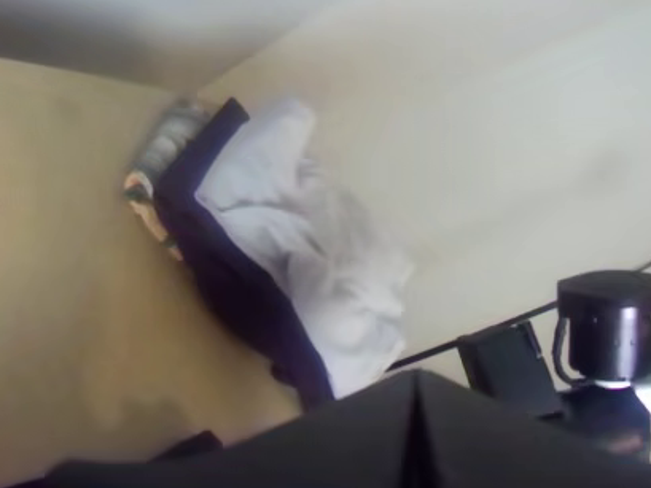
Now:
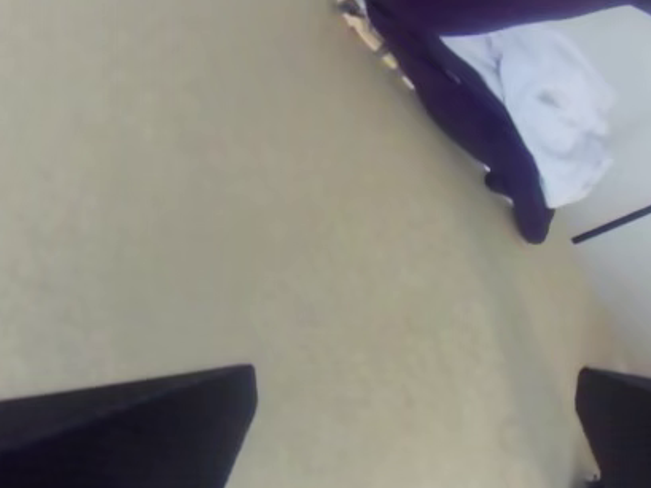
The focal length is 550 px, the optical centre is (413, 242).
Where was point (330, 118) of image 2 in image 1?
[107, 334]
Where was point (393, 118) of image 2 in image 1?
[176, 320]
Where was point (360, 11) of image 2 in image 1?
[147, 198]
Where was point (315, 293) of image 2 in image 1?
out of view
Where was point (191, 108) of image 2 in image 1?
out of view
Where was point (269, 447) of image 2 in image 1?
out of view
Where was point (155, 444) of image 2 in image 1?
on the gripper
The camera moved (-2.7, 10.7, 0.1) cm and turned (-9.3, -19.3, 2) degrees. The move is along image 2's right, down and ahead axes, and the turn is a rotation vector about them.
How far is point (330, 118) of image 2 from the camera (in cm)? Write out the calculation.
In image 1: (107, 334)
Lens distortion: too large to triangulate
Depth by eye ≈ 41.6 cm
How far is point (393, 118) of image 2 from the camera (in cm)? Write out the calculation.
In image 1: (176, 320)
Lens distortion: too large to triangulate
Depth by eye ≈ 48.3 cm
